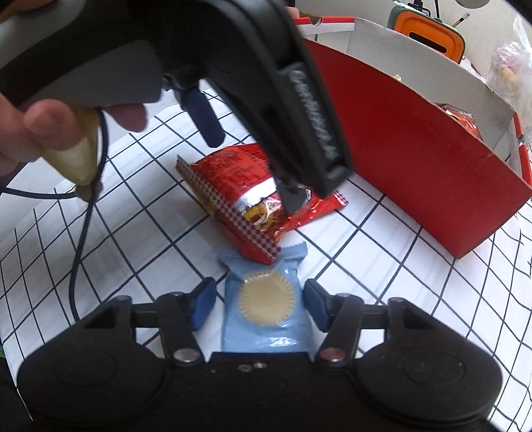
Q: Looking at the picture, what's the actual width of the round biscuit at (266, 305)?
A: 1.2 inches.
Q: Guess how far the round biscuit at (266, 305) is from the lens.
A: 5.0 inches.
